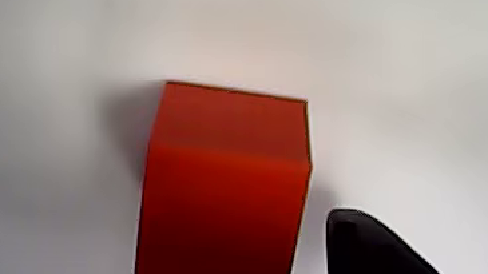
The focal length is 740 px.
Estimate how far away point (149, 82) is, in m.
0.099
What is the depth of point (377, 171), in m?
0.102
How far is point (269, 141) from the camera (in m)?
0.091
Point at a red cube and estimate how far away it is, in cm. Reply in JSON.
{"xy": [227, 157], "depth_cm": 8.8}
